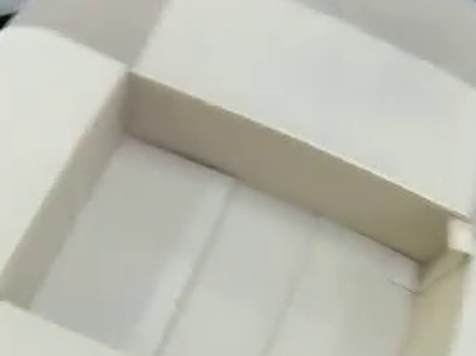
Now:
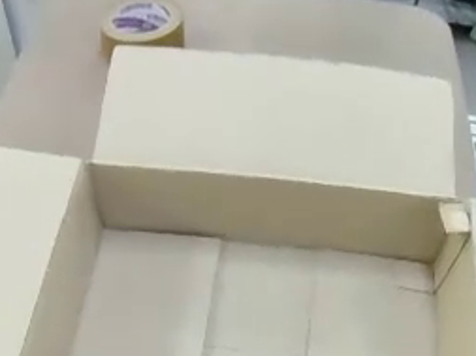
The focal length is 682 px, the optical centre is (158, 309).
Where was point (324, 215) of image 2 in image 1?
[340, 191]
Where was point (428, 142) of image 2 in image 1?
[460, 155]
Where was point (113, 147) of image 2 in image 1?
[158, 63]
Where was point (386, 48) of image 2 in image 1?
[447, 39]
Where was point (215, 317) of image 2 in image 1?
[207, 254]
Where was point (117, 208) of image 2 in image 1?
[143, 120]
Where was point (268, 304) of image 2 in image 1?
[261, 256]
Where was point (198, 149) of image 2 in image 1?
[240, 91]
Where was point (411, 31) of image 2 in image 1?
out of view
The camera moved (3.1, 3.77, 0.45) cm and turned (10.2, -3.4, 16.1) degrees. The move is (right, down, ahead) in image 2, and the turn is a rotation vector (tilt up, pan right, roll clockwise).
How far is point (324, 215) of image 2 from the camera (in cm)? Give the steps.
Same point in image 1: (340, 191)
Lens distortion: too large to triangulate
Estimated depth ≈ 63.1 cm
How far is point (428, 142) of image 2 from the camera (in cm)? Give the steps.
Same point in image 1: (460, 155)
Lens distortion: too large to triangulate
Estimated depth ≈ 61.1 cm
